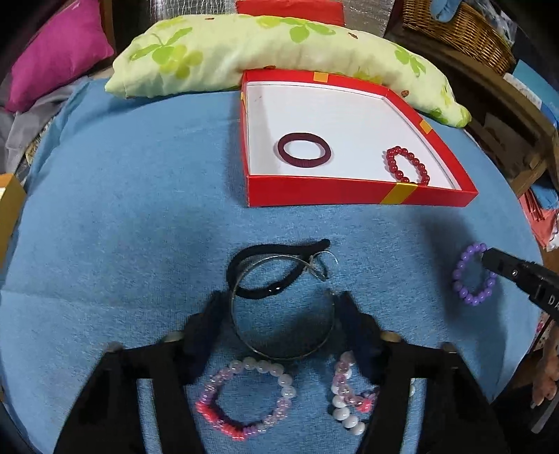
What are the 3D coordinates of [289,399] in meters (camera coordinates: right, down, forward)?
(0.005, 0.089, 0.095)

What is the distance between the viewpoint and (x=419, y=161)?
0.201 m

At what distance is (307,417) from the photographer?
92 millimetres

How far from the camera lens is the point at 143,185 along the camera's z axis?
0.164 metres

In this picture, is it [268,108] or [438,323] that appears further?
[268,108]

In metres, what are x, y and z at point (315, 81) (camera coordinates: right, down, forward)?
(0.060, -0.265, 0.283)

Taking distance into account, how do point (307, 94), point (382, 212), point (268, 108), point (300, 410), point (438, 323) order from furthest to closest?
point (307, 94)
point (268, 108)
point (382, 212)
point (438, 323)
point (300, 410)

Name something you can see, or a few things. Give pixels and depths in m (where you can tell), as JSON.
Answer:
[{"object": "blue cloth", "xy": [139, 209], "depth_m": 0.151}, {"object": "red bead bracelet", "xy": [408, 166]}, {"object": "maroon hair tie", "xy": [305, 150]}, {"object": "red box", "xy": [356, 199], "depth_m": 0.161}, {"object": "purple bead bracelet", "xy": [473, 275]}, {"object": "pale green leaf-print pillow", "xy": [209, 59]}]

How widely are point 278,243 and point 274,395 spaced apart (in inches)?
3.88

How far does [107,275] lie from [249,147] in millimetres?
165

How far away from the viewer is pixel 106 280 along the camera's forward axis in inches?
4.66

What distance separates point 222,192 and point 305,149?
0.298 feet

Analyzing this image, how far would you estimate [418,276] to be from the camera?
0.462 ft

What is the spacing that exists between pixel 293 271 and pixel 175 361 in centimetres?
8.9

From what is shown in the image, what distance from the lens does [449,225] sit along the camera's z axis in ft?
0.564

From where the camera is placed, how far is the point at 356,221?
6.32 inches

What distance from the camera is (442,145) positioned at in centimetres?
21.2

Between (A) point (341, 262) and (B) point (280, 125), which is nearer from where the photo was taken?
(A) point (341, 262)
